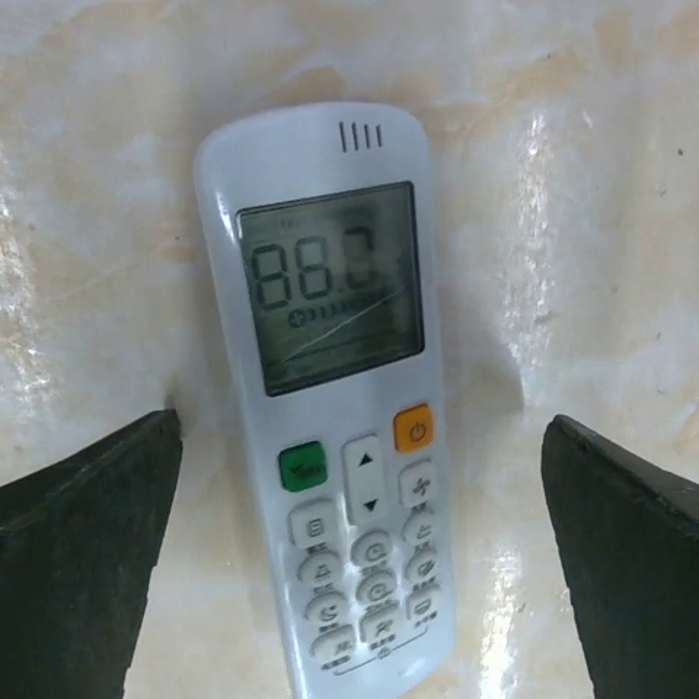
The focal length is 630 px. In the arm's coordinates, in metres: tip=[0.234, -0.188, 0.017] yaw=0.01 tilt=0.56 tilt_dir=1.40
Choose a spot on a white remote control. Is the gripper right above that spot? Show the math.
White remote control: at (331, 379)
Going straight down, the gripper lands at: (354, 431)
Gap right in the picture ≈ -0.006 m
Gap up in the picture ≈ 0.017 m
Picture right, in the arm's axes = (cos(yaw), sin(yaw)) = (cos(0.01), sin(0.01)) = (1.000, 0.010)
Picture up, in the arm's axes = (-sin(yaw), cos(yaw)) = (-0.010, 1.000)
Move = gap right × picture right + gap up × picture up = -0.006 × (1.000, 0.010) + 0.017 × (-0.010, 1.000) = (-0.006, 0.017) m
New position = tip + move = (0.234, -0.188) + (-0.006, 0.017) = (0.228, -0.171) m
Distance to move = √((-0.006)² + 0.017²) = 0.018 m
Lined up (within 0.02 m)? 0.018 < 0.02, so yes
